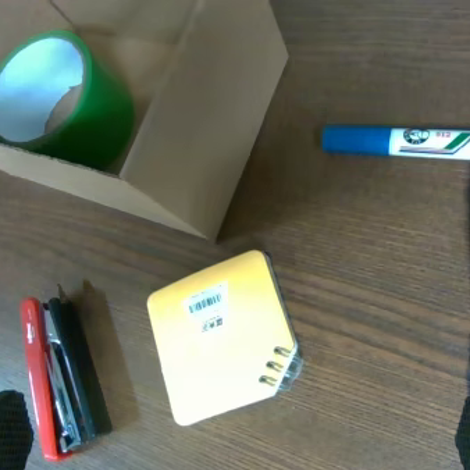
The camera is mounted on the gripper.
With respect to the fingers, the green tape roll at pixel [57, 99] is located on the left.
The gap from the gripper tips to the white barcode label at pixel [205, 305] is around seventeen centimetres.
As shown by the wrist cam, the gripper reaches the green tape roll at pixel [57, 99] in aim by moving up.
Only counting the approach direction, the green tape roll at pixel [57, 99] is forward of the fingertip plane by twenty-eight centimetres.
